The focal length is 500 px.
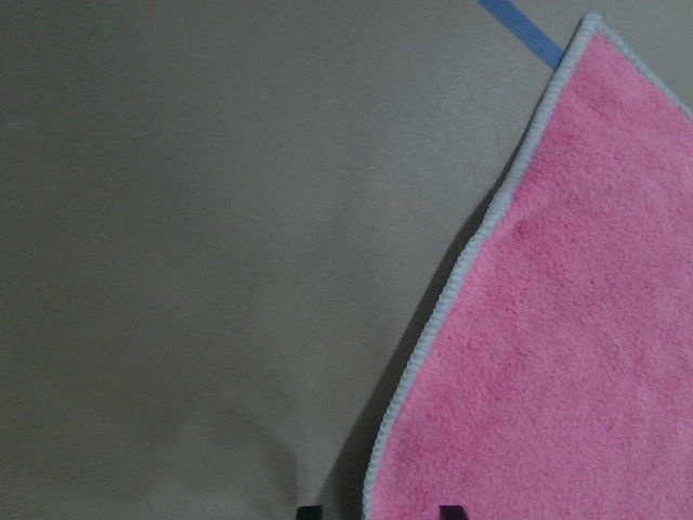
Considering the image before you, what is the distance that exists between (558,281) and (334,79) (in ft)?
0.387

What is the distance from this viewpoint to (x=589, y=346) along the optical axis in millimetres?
207

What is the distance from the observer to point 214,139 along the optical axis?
163 millimetres

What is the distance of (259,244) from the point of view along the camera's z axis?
0.167 metres

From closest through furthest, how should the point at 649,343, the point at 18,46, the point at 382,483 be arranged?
1. the point at 18,46
2. the point at 382,483
3. the point at 649,343

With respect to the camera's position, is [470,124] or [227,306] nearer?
[227,306]

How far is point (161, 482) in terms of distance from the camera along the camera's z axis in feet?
0.511

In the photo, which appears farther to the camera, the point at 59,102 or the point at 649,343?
the point at 649,343

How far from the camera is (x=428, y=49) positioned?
189 mm

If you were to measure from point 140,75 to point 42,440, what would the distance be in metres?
0.113

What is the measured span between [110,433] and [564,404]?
167mm

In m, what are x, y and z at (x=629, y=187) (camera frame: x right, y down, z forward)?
(0.122, -0.032, 0.217)

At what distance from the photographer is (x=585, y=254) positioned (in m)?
0.208

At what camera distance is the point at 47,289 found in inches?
5.77

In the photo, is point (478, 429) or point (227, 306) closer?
point (227, 306)

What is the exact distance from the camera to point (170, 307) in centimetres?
15.8

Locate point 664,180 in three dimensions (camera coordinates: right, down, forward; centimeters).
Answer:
(14.2, -3.7, 22.4)

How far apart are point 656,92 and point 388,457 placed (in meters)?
0.198

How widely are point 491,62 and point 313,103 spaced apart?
0.076 m

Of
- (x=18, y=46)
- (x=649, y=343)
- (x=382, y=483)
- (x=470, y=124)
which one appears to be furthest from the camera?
(x=649, y=343)

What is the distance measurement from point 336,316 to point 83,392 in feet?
0.267

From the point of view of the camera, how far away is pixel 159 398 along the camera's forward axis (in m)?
0.156

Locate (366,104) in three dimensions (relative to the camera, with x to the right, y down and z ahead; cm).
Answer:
(0.7, -5.7, 18.0)
